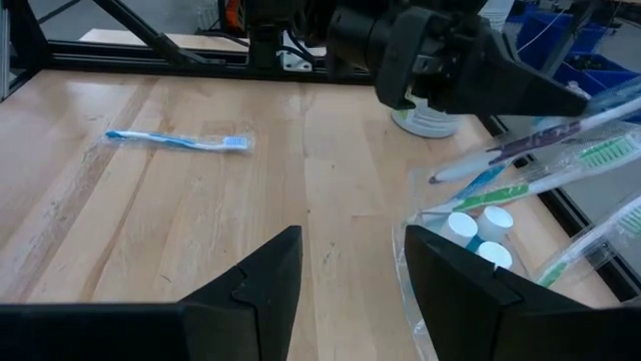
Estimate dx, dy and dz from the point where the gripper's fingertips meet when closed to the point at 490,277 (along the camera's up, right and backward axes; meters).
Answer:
(-0.002, 0.025, 0.040)

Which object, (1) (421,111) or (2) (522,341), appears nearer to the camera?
(2) (522,341)

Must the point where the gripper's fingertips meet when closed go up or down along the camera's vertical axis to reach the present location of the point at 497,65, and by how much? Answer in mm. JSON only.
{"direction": "up", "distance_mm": 93}

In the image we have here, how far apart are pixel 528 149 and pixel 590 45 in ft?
11.177

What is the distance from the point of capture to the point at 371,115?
51.8 centimetres

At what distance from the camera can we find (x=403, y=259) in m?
0.326

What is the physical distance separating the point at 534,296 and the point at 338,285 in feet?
0.821

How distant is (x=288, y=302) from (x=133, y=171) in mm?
365

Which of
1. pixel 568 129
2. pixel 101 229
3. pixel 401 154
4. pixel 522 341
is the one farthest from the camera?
pixel 401 154

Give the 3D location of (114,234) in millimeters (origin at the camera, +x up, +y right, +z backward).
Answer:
(-51, -202, -315)

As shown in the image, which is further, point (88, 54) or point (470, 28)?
point (88, 54)

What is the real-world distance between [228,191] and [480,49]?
0.281m

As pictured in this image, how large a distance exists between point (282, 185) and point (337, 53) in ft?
0.531

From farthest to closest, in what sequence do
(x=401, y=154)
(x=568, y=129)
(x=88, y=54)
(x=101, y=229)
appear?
(x=88, y=54), (x=401, y=154), (x=101, y=229), (x=568, y=129)

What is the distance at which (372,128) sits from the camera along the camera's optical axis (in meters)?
0.492

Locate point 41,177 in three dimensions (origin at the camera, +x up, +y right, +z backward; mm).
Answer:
(5, -311, -357)

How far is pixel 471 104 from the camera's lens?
223 mm

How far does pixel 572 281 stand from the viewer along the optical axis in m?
0.327

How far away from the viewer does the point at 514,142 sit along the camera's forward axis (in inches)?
9.64

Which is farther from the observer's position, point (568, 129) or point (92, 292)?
point (92, 292)

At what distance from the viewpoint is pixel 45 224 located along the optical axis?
1.034 ft

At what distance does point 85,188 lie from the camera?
352mm

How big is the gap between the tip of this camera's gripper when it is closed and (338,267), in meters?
0.213

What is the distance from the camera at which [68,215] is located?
1.068 ft

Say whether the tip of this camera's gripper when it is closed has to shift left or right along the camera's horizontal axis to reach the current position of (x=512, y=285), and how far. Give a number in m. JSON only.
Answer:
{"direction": "right", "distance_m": 0.028}

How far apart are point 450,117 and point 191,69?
1.383 feet

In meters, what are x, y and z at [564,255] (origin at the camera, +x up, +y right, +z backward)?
(-0.048, 0.158, -0.209)
